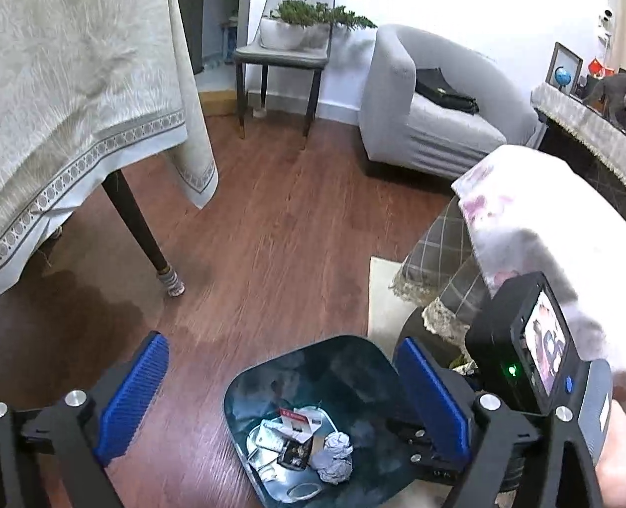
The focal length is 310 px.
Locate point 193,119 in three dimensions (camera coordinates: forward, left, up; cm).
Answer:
(41.4, 18.1, 20.9)

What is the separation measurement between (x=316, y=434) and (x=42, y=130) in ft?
2.123

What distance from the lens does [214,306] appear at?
722 millimetres

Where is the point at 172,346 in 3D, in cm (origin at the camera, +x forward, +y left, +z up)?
(62.6, 31.7, -21.4)

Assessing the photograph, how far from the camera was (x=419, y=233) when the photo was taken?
1.056m

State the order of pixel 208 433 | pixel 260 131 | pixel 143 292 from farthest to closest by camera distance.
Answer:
pixel 260 131
pixel 143 292
pixel 208 433

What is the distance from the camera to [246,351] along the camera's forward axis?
2.160 feet

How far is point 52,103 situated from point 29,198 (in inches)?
3.77

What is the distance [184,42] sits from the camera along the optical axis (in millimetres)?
333

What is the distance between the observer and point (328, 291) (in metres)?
0.817

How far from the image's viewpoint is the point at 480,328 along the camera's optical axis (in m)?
0.128

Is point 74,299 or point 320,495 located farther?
point 74,299

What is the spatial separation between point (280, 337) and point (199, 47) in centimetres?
267.8

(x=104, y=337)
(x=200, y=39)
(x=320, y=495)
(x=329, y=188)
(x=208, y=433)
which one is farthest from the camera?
(x=200, y=39)

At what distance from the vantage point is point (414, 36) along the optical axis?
1.183 meters

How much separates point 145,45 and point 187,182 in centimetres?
25.9

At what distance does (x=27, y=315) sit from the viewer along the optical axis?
1.818 feet

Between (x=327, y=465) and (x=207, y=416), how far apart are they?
26.1 cm

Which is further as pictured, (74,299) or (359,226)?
(359,226)

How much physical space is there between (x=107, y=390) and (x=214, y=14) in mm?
3171

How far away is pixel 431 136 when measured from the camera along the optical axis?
41.25 inches

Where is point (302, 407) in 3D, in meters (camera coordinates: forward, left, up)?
(0.569, 0.016, -0.314)

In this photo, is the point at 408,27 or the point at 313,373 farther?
the point at 408,27
